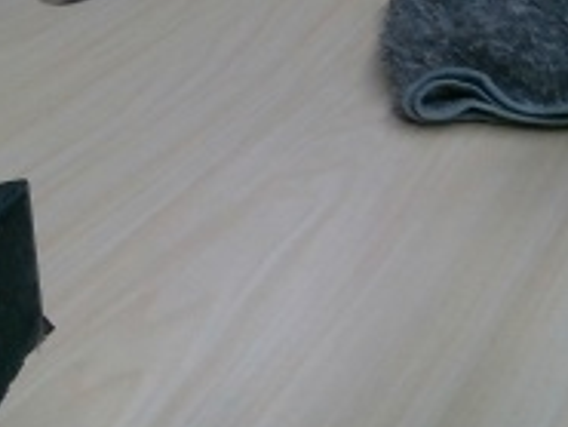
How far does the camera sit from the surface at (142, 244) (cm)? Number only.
29.9
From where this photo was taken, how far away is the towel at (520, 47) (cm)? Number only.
33.5
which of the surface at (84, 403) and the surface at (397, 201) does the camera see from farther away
surface at (397, 201)
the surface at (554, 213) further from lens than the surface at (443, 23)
no
